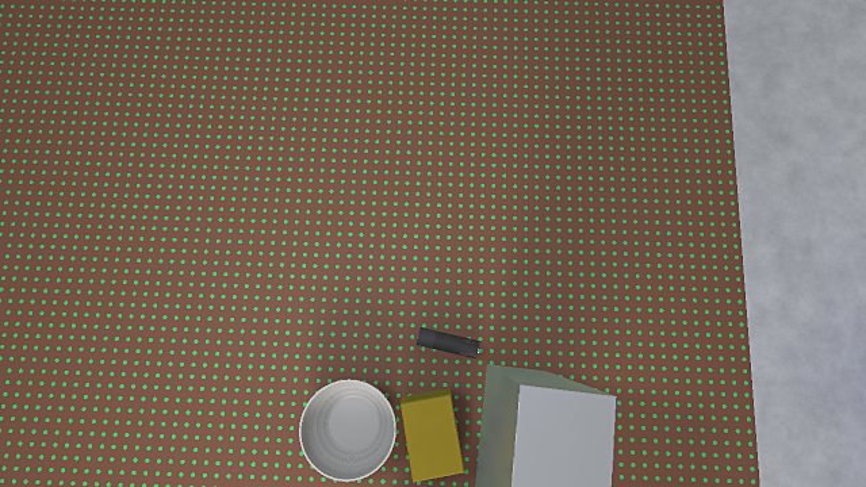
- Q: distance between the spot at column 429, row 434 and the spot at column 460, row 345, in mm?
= 102
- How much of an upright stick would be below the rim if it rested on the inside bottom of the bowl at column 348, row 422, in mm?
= 38
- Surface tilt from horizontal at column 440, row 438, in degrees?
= 0
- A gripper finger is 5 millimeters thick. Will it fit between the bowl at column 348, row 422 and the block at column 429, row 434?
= yes
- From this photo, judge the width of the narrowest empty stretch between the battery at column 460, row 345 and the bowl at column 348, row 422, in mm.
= 65
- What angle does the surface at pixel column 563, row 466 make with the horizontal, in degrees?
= 0
